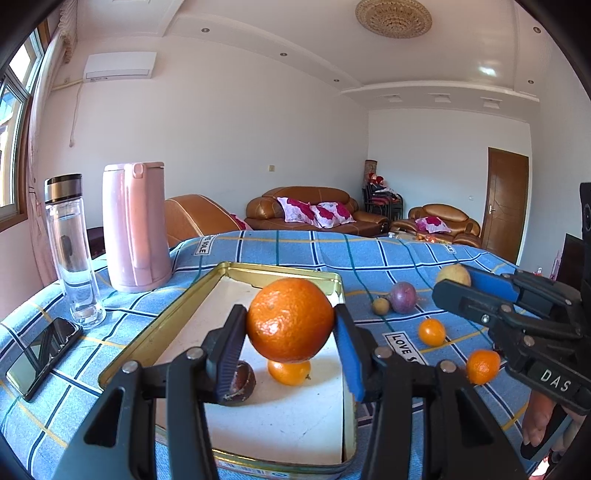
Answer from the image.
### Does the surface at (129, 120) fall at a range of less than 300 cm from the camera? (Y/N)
Y

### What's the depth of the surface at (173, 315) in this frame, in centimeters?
around 23.0 cm

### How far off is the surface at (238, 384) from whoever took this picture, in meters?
around 0.157 m

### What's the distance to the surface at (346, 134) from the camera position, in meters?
around 3.731 m

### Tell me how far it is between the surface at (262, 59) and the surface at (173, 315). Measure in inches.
around 133.1 in

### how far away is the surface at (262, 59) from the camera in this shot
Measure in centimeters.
around 223.4 cm

